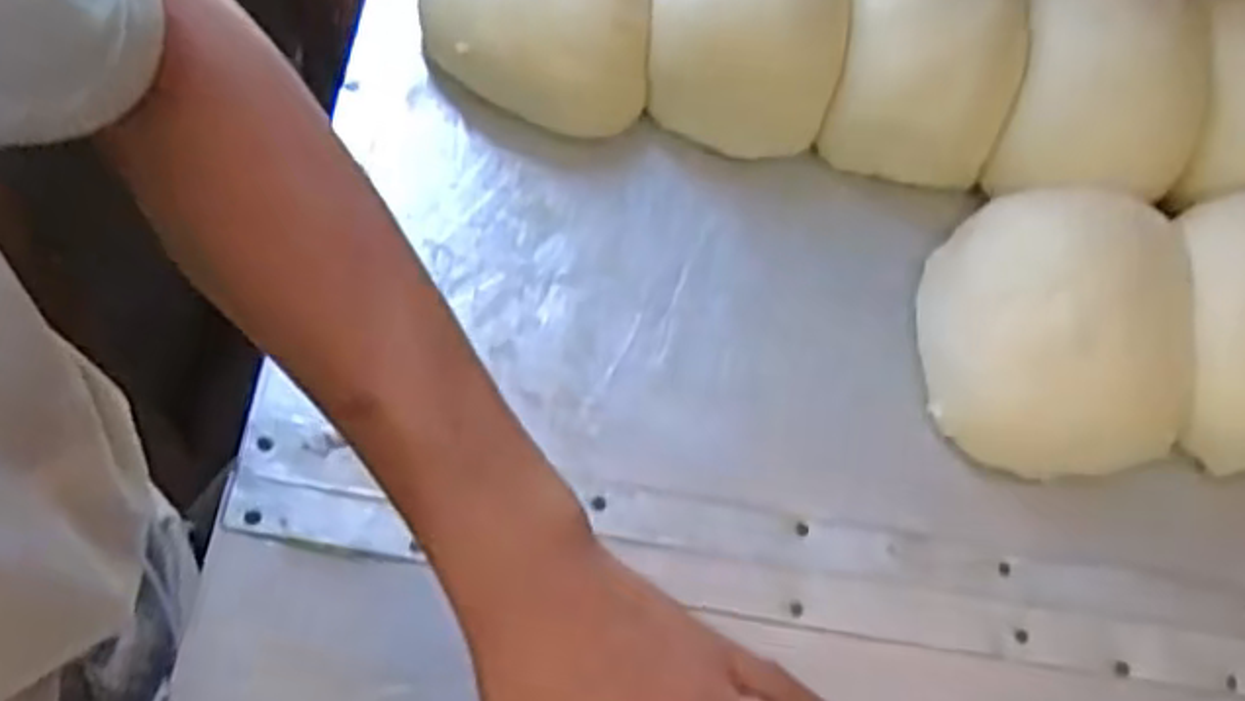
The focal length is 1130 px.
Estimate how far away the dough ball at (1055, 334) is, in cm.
52.8
